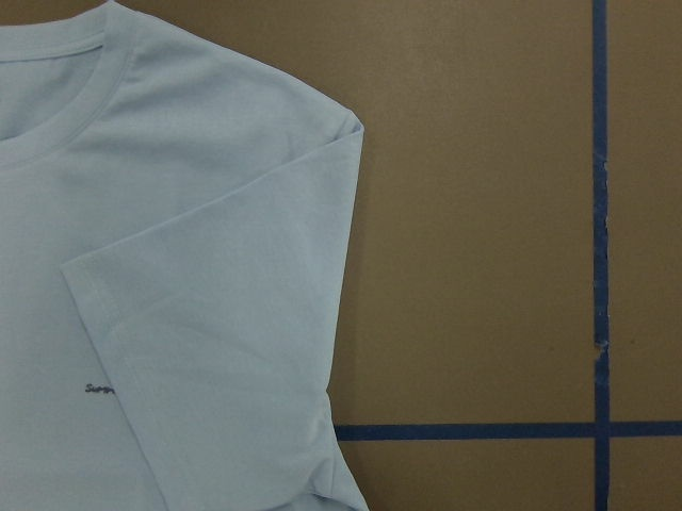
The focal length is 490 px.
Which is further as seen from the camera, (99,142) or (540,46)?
(540,46)

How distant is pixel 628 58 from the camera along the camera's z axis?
1.089 ft

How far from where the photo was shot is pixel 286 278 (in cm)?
30.8

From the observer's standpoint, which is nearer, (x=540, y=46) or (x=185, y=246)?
(x=185, y=246)

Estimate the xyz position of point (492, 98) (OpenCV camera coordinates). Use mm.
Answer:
(99, -102, 324)

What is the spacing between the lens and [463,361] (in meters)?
0.31

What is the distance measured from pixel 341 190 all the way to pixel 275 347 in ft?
0.35

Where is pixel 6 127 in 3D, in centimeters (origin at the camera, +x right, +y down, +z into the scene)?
(-20.7, -7.8, 30.3)

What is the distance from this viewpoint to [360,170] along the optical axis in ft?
1.04

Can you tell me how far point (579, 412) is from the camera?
1.039 ft

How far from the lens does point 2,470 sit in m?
0.29

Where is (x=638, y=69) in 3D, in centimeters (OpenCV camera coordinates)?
(20.0, -12.5, 33.2)

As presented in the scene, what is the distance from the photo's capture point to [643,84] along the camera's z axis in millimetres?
332

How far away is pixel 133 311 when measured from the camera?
0.30 meters

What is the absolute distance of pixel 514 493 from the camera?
311mm

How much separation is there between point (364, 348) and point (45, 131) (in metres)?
0.24

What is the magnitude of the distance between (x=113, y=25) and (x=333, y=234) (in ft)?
0.62

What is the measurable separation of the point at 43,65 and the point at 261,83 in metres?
0.14

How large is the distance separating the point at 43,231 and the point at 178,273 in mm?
85

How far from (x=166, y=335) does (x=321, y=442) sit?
11.4 centimetres
